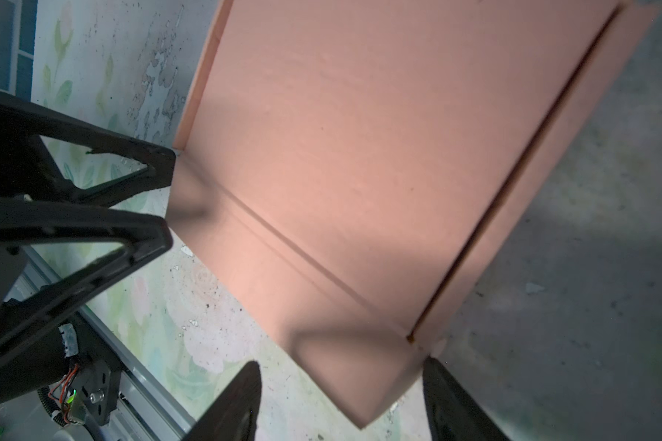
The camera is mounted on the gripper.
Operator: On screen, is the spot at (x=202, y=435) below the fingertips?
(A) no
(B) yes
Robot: B
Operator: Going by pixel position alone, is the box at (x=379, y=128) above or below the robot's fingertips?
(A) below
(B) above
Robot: B
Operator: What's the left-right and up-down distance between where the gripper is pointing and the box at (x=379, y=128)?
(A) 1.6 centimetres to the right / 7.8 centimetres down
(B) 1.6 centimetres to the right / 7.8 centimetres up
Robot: B
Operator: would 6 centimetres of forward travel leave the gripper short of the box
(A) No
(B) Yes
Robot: A
